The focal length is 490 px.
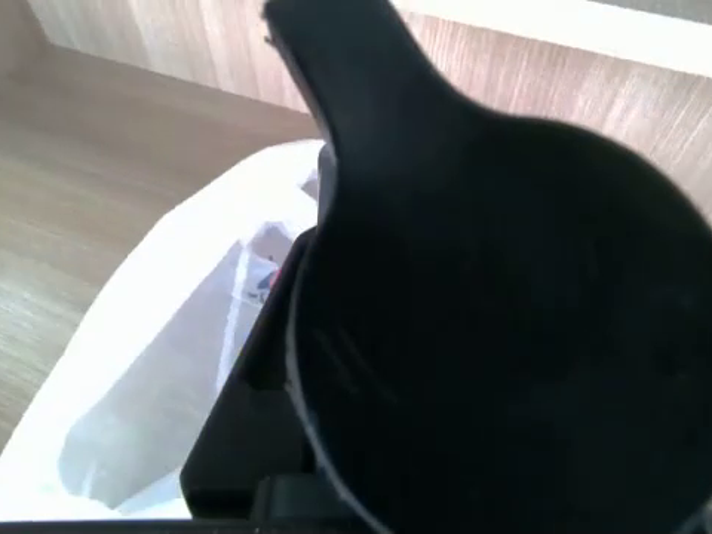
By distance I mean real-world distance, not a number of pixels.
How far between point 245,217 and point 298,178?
0.188 feet

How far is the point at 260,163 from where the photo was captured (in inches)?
15.04

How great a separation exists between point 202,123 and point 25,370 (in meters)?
0.348

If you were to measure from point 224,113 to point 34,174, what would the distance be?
232 mm

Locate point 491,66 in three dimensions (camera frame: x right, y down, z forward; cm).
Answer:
(13.1, -19.6, 46.2)

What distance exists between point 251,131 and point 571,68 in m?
0.371

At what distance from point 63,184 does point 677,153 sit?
644 mm

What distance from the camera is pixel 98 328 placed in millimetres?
307

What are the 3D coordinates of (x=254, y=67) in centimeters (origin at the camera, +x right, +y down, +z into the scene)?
(-12.6, -24.8, 59.4)

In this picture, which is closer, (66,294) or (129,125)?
(66,294)

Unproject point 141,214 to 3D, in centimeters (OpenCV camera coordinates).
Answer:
(-23.1, -5.7, 51.8)

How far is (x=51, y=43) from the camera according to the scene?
0.709 m

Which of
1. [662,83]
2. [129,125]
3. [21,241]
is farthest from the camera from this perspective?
[129,125]

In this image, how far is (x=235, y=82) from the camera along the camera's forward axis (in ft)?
2.052

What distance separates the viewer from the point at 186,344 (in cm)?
40.7

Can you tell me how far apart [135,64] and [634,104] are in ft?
2.085

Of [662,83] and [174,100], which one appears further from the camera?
[174,100]

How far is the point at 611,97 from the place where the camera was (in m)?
0.434

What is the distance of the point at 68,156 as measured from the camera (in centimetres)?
57.3

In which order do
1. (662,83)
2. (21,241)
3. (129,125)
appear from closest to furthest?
1. (662,83)
2. (21,241)
3. (129,125)

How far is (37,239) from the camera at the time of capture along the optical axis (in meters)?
0.497

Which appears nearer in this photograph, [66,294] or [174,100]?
[66,294]

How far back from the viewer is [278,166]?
0.392 metres
